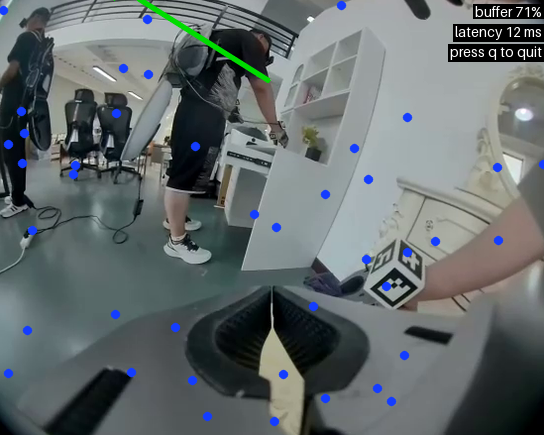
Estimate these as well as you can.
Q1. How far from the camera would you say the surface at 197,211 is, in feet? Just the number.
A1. 4.9

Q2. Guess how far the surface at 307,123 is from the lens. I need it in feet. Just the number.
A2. 4.4

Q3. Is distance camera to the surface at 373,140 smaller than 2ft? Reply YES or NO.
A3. NO

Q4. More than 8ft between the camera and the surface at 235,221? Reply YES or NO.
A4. NO

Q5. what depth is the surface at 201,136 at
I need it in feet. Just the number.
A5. 2.0

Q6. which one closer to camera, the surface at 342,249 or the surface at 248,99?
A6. surface at 342,249

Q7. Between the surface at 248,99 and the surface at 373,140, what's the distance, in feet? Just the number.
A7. 14.8

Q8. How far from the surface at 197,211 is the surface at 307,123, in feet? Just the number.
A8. 4.8

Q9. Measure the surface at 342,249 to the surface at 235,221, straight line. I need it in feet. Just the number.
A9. 3.2

